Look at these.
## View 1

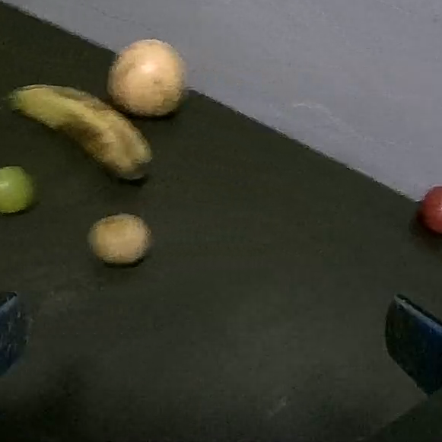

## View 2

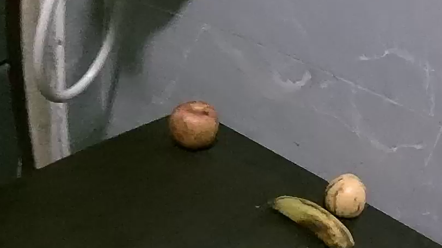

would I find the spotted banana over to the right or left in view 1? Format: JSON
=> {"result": "left"}
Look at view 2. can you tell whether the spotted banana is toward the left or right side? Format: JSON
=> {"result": "right"}
